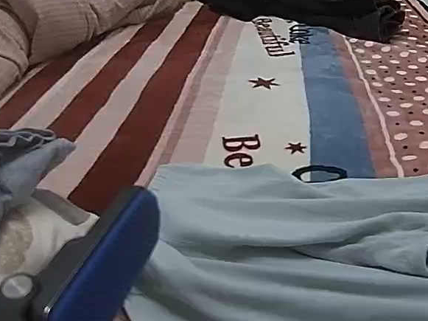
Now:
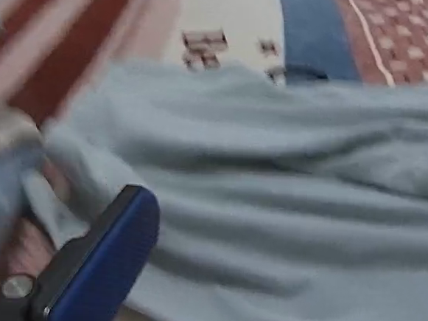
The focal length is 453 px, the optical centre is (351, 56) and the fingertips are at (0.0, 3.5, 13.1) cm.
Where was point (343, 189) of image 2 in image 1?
[350, 269]
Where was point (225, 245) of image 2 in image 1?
[256, 313]
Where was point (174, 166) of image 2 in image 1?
[216, 253]
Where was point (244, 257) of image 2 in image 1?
out of view
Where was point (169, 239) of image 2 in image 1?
[213, 308]
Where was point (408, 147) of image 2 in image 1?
[406, 234]
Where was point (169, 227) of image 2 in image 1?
[212, 298]
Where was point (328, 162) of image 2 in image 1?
[340, 248]
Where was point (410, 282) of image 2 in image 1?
out of view
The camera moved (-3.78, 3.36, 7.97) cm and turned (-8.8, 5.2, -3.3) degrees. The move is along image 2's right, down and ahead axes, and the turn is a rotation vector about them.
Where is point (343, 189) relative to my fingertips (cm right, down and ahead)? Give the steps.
In image 1: (350, 269)
Lens distortion: large, but it mostly cancels out here
Corrected for the turn = (350, 269) rotated by (8.8, -5.2, 3.3) degrees = (300, 189)
Disparity in x = 300 - 343 = -43 px
Pixels from centre = 300 - 351 = -51 px
Depth = (focal length × move right - pixels from centre × move ahead) / disparity = (453 × (-3.78) - (-51) × 7.97) / (-43) = (-1712.34 - (-406.47)) / (-43) = -1305.87 / (-43) = 30.4 cm
Right of the camera ≈ -0.5 cm
Down from the camera ≈ 9.2 cm
Offset = (right, down, depth) - fingertips = (-0.5, 9.2, 30.4) - (0.0, 3.5, 13.1) = (-0.5, 5.7, 17.3) cm
Between the fingers? no
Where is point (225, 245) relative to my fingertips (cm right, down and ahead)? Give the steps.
In image 1: (256, 313)
Lens distortion: too large to triangulate
Depth by eye ≈ 24.4 cm
Right of the camera ≈ -7.4 cm
Down from the camera ≈ 11.2 cm
Offset = (right, down, depth) - fingertips = (-7.4, 11.2, 24.4) - (0.0, 3.5, 13.1) = (-7.4, 7.7, 11.3) cm
Between the fingers? no
